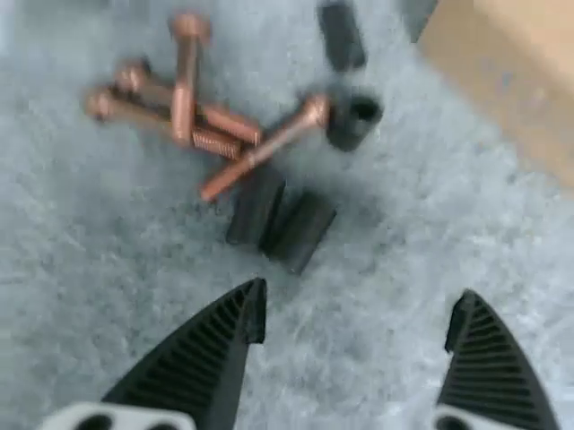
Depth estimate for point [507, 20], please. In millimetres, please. approximately 166 mm
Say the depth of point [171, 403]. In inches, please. approximately 3.1 in
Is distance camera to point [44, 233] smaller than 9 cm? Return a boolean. false
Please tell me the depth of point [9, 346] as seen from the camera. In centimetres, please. approximately 16.4 cm
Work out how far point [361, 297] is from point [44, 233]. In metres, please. approximately 0.141 m
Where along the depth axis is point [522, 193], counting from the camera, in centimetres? approximately 19.4 cm
